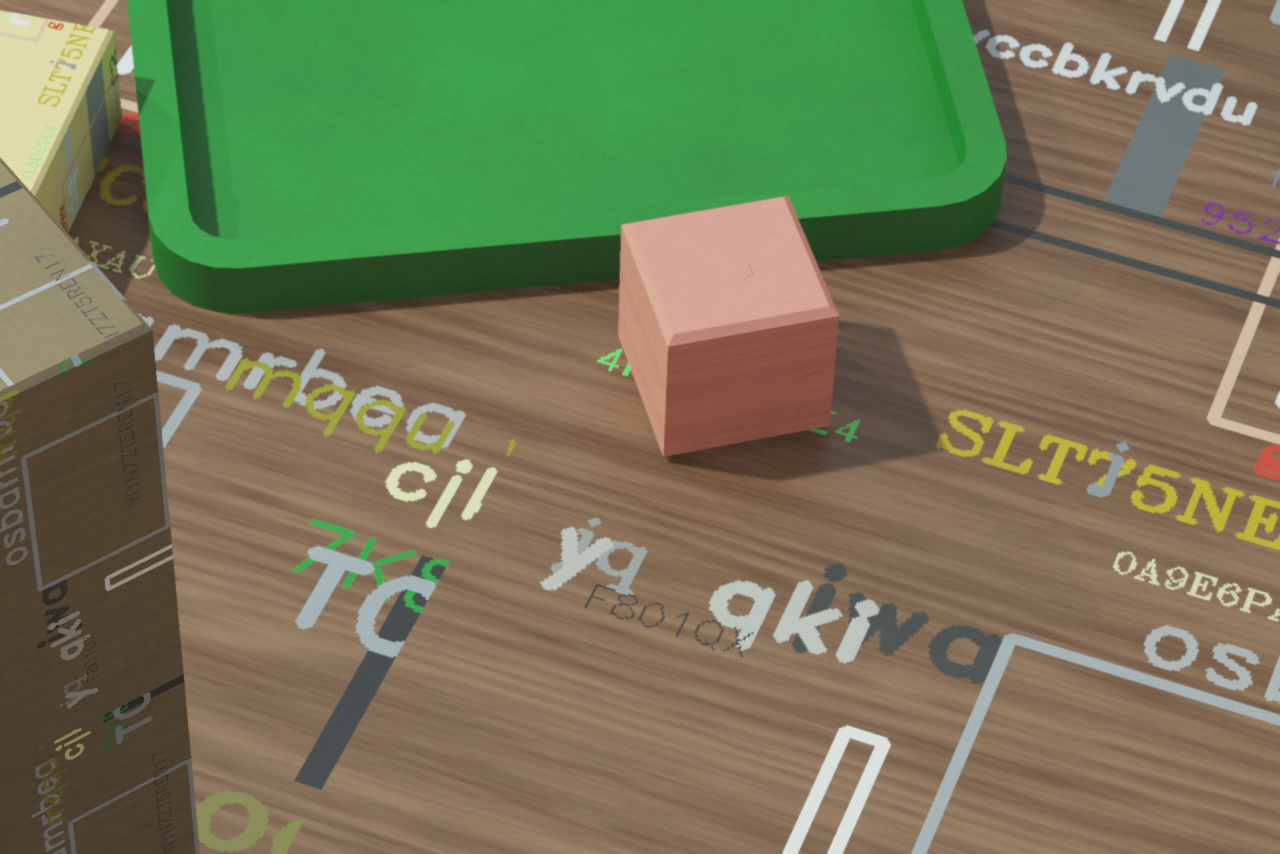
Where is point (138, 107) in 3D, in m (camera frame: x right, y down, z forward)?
(-0.090, -0.057, 0.733)

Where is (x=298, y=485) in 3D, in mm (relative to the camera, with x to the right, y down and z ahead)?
(-57, 10, 688)

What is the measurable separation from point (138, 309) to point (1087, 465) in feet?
0.547

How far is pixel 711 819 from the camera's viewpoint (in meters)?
0.642

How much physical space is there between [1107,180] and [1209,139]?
0.074 feet

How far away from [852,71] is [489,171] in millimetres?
72

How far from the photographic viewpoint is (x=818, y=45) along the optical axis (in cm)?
76.1

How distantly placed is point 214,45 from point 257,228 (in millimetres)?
49

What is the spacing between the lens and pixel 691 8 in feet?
2.518

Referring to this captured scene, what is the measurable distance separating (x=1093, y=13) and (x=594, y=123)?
0.330ft

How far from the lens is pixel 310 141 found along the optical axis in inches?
29.14

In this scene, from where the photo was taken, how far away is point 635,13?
0.766 metres

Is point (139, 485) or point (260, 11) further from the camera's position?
point (260, 11)

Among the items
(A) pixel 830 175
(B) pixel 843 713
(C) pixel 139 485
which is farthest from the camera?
(A) pixel 830 175

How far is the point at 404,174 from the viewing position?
73.5 centimetres

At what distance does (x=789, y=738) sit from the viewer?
2.143ft

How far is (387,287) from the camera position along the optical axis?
0.715 metres

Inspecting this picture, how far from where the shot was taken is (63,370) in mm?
456

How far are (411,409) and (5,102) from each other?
0.300 ft

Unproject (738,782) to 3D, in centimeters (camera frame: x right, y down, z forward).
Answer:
(1.6, 5.6, 64.7)

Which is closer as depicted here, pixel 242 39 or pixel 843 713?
pixel 843 713

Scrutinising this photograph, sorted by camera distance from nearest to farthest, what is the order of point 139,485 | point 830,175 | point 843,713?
1. point 139,485
2. point 843,713
3. point 830,175
